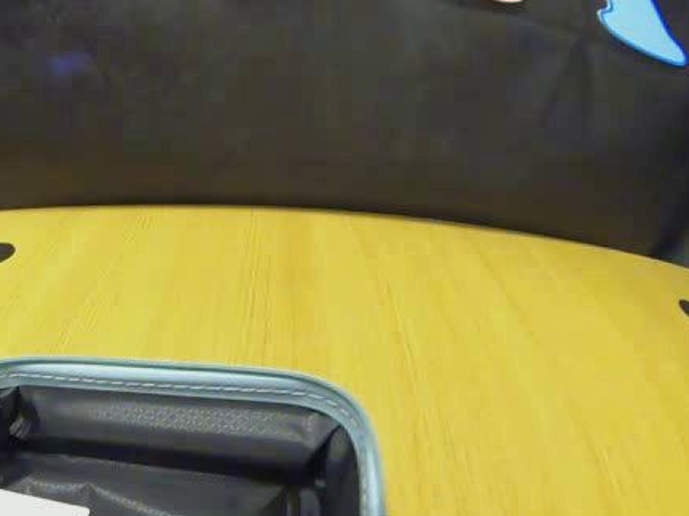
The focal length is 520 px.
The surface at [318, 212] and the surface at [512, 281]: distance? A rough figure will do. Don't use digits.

two hundred forty-seven millimetres

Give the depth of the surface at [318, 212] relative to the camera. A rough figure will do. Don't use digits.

six hundred twenty-six millimetres

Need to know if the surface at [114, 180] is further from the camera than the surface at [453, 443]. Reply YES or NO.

YES

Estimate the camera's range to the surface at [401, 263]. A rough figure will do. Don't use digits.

five hundred fifty-eight millimetres

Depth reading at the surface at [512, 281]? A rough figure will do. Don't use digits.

five hundred seventy-six millimetres

